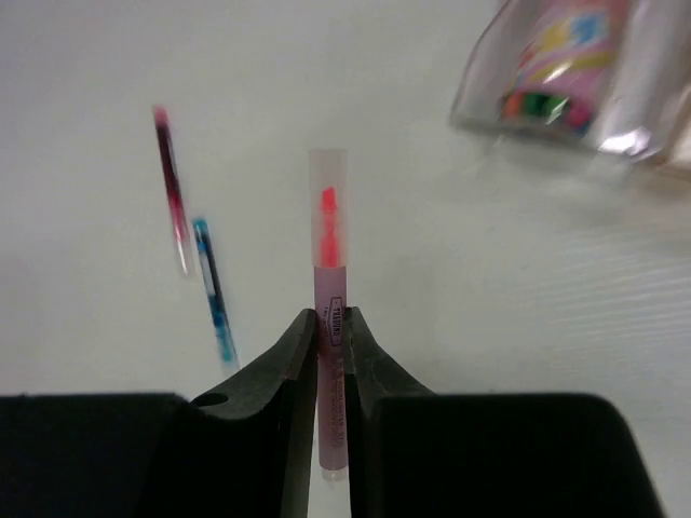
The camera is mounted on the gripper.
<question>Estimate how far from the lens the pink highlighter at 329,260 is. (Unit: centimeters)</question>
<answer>13.7</answer>
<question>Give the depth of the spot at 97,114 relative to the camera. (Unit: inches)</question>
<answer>15.3</answer>
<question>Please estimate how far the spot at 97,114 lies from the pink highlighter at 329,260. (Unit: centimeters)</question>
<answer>36.2</answer>
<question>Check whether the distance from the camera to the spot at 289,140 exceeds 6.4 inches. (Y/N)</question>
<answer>Y</answer>
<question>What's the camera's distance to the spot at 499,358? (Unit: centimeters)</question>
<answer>23.7</answer>
